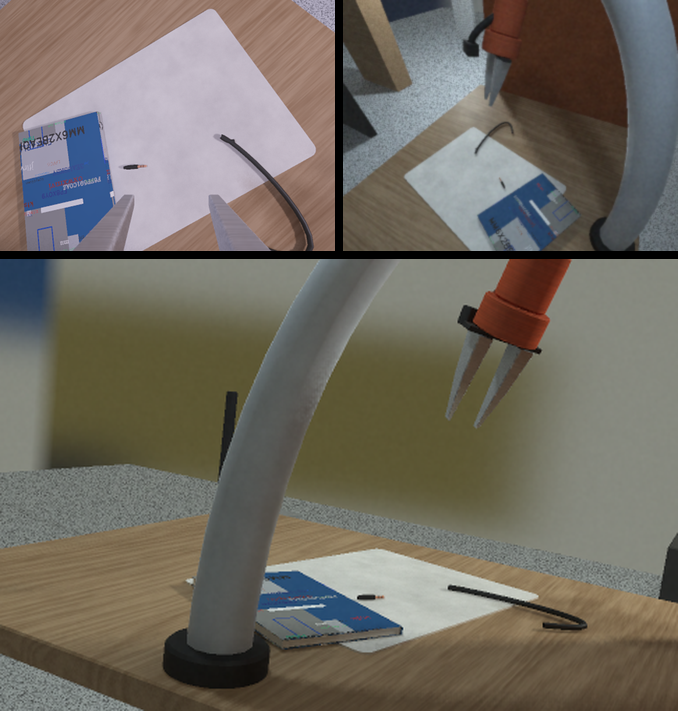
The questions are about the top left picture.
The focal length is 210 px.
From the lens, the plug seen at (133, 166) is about 323 mm away.
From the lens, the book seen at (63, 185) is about 332 mm away.
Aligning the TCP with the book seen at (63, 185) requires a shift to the left.
